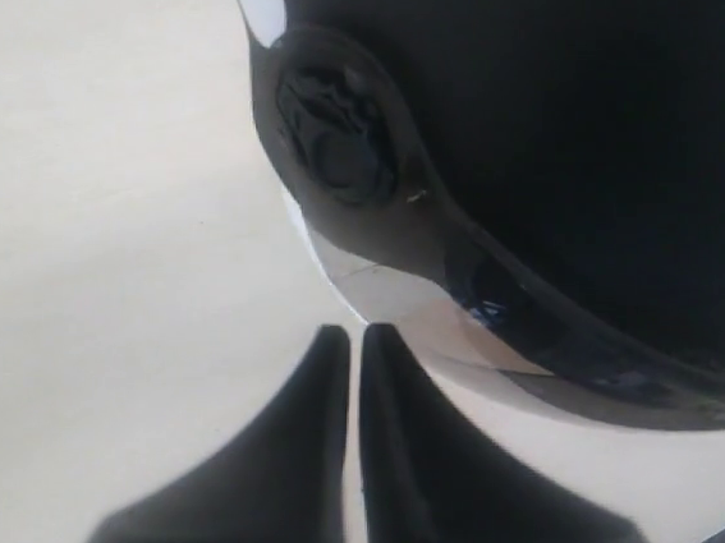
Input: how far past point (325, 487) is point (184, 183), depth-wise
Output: 0.387 metres
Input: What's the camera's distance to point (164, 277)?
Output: 0.438 metres
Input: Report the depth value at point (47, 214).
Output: 0.439 metres
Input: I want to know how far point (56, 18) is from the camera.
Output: 0.472 metres
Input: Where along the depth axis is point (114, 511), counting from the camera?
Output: 0.407 metres
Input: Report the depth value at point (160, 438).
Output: 0.417 metres
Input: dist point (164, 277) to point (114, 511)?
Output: 0.149 metres
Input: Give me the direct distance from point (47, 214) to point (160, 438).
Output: 0.173 metres
